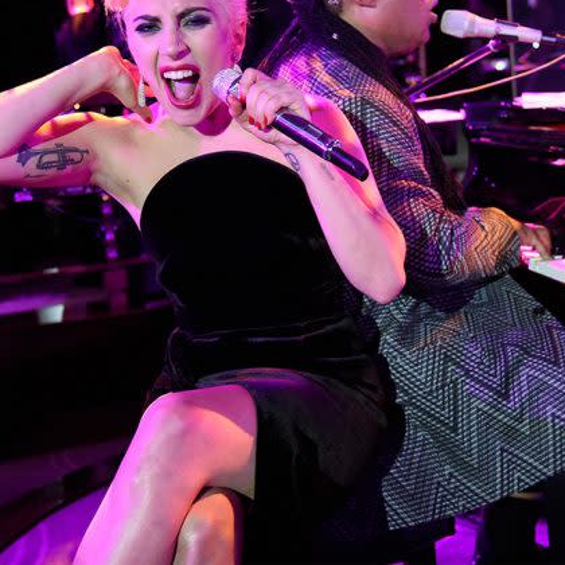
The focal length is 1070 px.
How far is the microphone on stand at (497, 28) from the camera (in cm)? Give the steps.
Edge pixels: (439, 26), (556, 37)
Physical span ≈ 30.7 cm
Apparent span = √((556 - 439)² + (37 - 26)²) = 118 px
Depth = focal length × physical span / apparent span = 1070 × 30.7 / 118 = 278.4 cm
